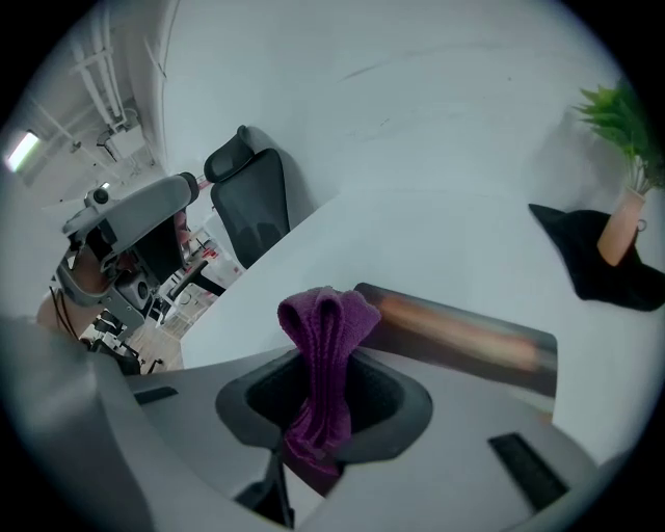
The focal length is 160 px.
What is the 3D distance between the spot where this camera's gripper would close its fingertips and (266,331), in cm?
12.6

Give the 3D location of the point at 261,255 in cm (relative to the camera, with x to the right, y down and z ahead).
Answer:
(-35.7, -6.1, 75.3)

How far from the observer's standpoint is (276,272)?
287 millimetres

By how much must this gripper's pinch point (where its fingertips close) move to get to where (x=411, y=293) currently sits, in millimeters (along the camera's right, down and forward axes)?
(99, -23, 63)

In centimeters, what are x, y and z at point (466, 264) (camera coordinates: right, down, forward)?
(17.3, -0.4, 16.7)

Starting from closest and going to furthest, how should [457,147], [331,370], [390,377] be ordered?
[390,377], [331,370], [457,147]

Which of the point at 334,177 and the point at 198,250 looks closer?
the point at 334,177

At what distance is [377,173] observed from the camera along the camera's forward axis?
1.232 ft

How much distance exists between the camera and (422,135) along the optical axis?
0.248 m

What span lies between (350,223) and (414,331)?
251mm

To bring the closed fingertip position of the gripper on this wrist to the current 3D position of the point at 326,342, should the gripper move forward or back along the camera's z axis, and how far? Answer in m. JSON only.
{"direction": "back", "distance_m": 0.020}

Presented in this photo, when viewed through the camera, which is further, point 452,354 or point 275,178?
point 275,178

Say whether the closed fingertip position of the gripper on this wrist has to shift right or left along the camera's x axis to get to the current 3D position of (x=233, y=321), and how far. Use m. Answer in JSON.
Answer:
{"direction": "left", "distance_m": 0.158}

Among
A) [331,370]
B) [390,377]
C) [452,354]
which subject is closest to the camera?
[390,377]

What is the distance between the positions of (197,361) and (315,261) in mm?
265

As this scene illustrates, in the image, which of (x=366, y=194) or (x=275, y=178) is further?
(x=275, y=178)

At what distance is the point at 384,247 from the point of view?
240 millimetres

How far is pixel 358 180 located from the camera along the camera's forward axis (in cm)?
42.6

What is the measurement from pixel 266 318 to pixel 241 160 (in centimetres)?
66.2

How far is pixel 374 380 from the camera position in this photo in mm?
69

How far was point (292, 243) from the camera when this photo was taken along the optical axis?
1.145ft

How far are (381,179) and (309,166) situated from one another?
0.261 m

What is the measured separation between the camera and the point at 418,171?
1.023 ft

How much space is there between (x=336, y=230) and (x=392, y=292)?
0.198 m

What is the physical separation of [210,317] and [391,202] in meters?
0.463

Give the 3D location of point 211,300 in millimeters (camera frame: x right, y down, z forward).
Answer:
(-1355, 378, 1496)

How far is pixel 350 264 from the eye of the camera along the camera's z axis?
238mm
